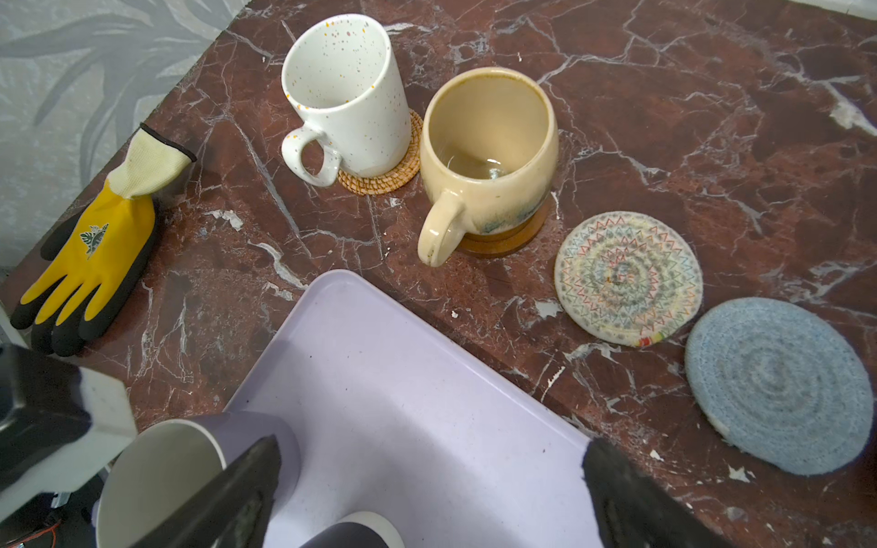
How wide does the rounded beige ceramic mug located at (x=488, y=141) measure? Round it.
9 cm
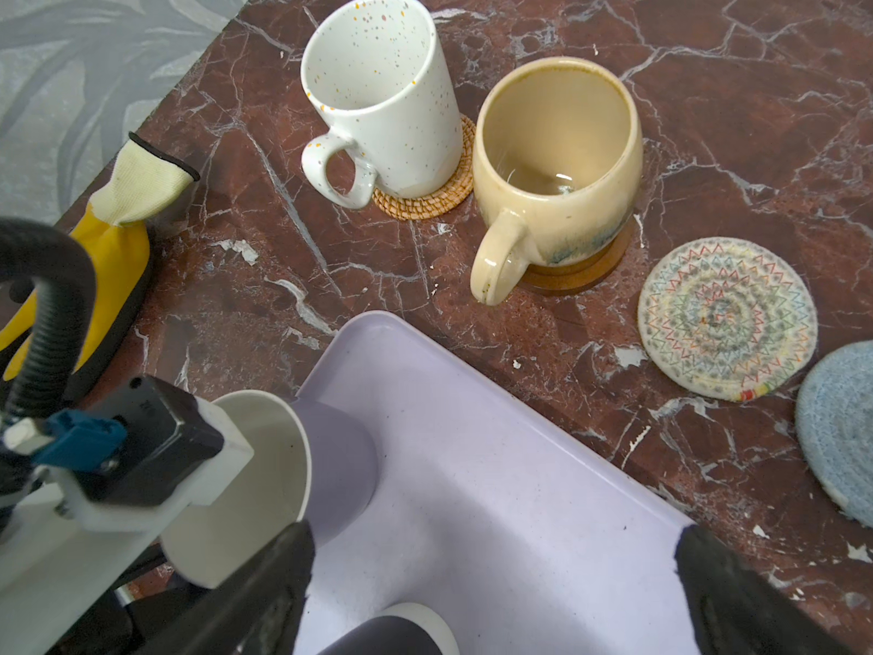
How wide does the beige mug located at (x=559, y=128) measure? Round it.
9 cm
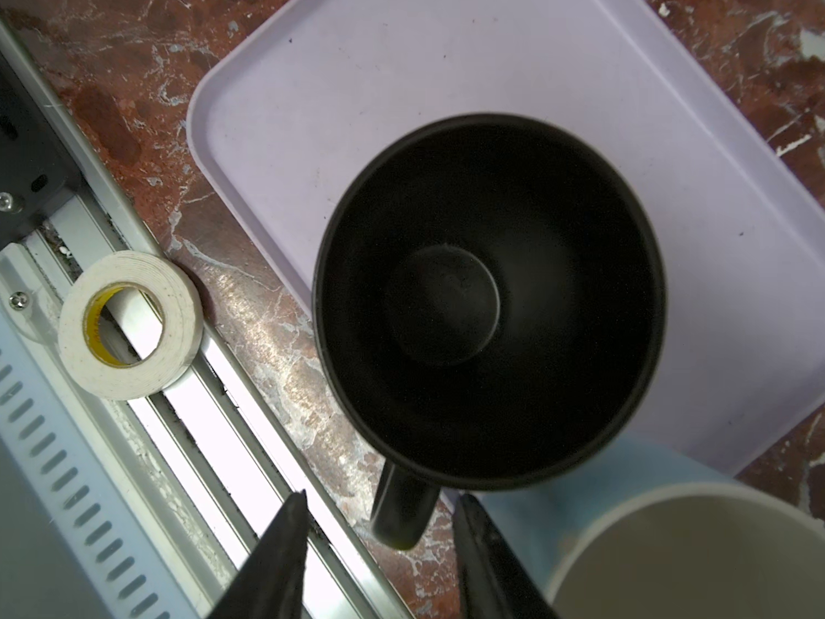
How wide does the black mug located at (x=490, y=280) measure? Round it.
9 cm
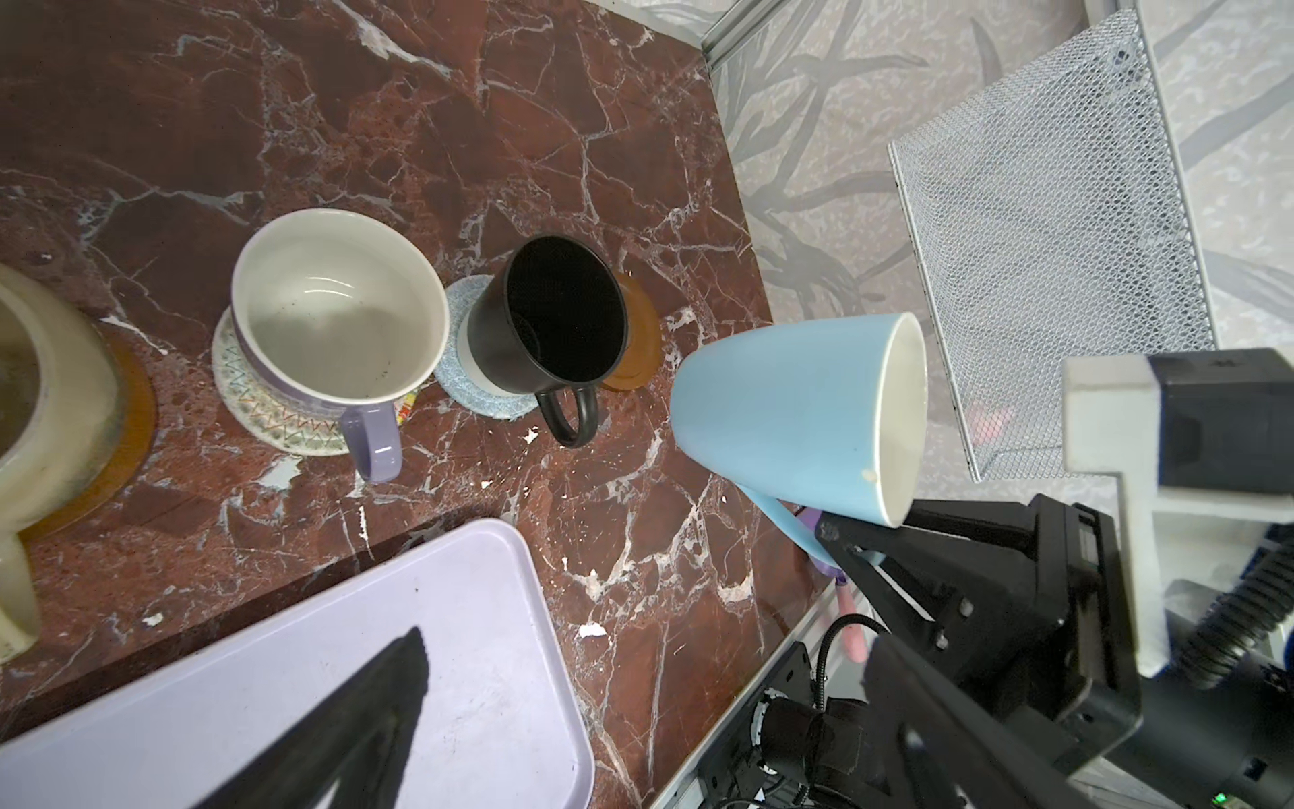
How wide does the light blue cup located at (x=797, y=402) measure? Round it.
12 cm
